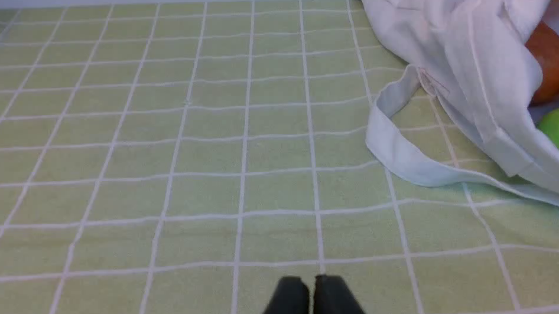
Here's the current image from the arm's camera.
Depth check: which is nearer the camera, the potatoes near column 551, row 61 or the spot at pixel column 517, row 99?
the spot at pixel column 517, row 99
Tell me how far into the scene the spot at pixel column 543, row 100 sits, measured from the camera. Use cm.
36.9 cm
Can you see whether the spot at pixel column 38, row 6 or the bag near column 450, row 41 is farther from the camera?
the spot at pixel column 38, row 6
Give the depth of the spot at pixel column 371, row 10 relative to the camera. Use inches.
18.9 in
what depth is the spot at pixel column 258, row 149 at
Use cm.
36.6 cm
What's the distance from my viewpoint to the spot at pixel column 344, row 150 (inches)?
14.2 in
